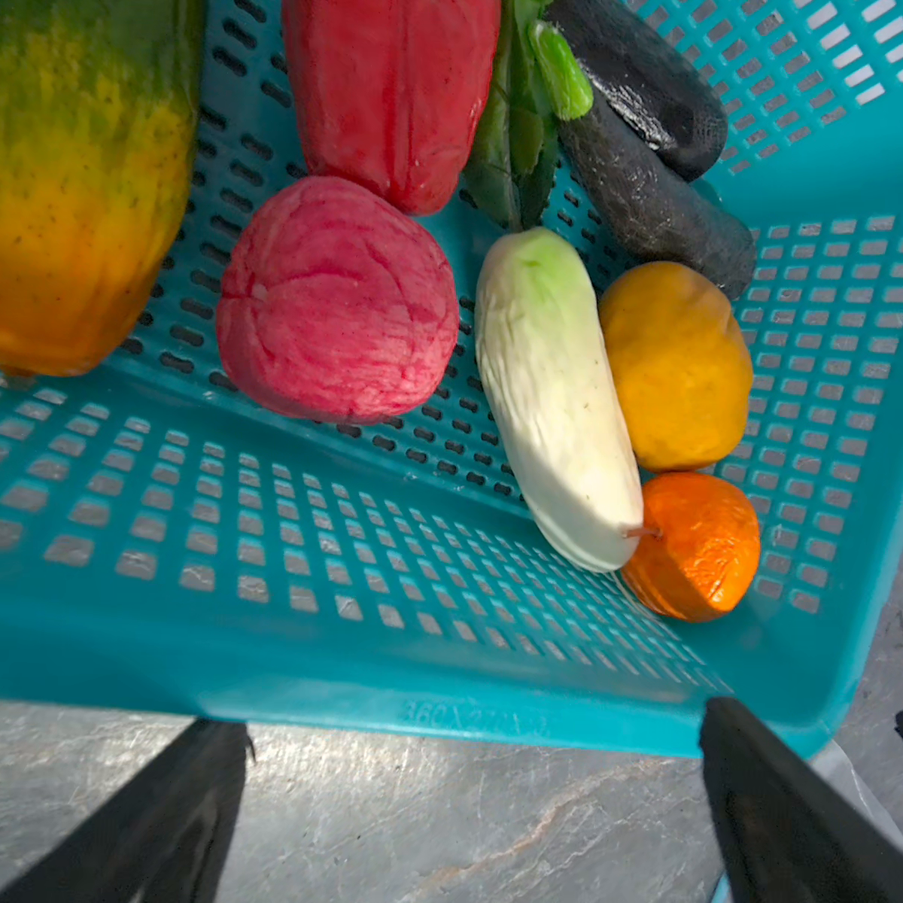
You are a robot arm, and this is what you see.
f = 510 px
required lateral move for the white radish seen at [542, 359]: right
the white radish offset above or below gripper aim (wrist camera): 3.3 cm up
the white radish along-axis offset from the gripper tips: 10.9 cm
